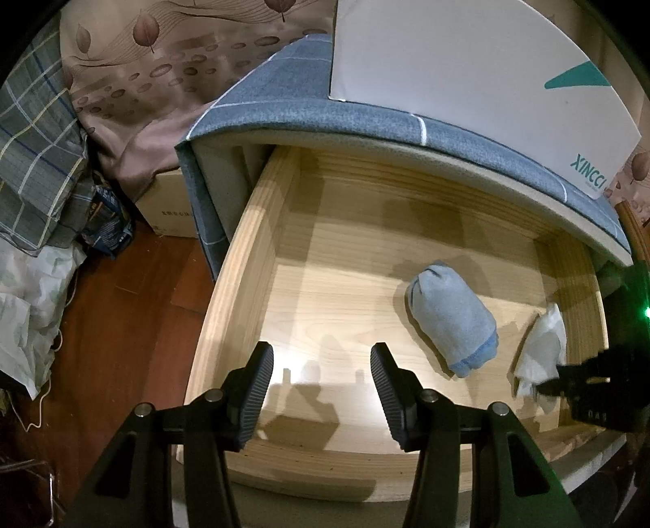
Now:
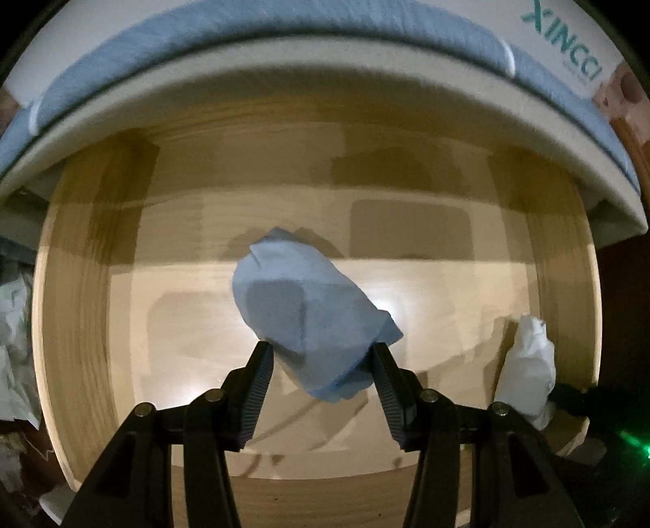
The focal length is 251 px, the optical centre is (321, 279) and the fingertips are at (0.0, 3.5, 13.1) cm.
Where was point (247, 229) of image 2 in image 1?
[403, 260]
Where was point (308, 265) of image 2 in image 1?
[465, 285]
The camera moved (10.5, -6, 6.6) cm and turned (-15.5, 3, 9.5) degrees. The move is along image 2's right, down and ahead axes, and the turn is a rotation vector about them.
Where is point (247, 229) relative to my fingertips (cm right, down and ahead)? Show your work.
Match in image 1: (403, 260)
Lens distortion: small
Without the rotation = (403, 260) rotated by (15.5, -3, -9.5) degrees = (383, 176)
Disparity in x = 383 - 247 = 136 px
Pixels from centre = 383 - 321 = 62 px
Depth = (focal length * move right - pixels from centre * move ahead) / disparity = (251 * 10.5 - 62 * 6.6) / 136 = (2635.5 - 409.2) / 136 = 2226.3 / 136 = 16.4 cm
Right of the camera: about -5.0 cm
Down from the camera: about -3.4 cm
From the fingertips = (right, down, depth) - fingertips = (-5.0, -3.4, 16.4) - (0.0, 3.5, 13.1) = (-5.0, -6.9, 3.3) cm
If I closed now, would that point be between the fingertips? no
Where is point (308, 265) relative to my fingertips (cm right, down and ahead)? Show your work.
Match in image 1: (465, 285)
Lens distortion: too large to triangulate
Estimated depth: about 11.9 cm
Right of the camera = (x - centre x) * depth / focal length = (308 - 321) * 11.9 / 251 = -0.6 cm
Down from the camera = (y - centre y) * depth / focal length = (265 - 279) * 11.9 / 251 = -0.7 cm
From the fingertips = (right, down, depth) - fingertips = (-0.6, -0.7, 11.9) - (0.0, 3.5, 13.1) = (-0.6, -4.2, -1.2) cm
If I closed now, would that point be between the fingertips? no
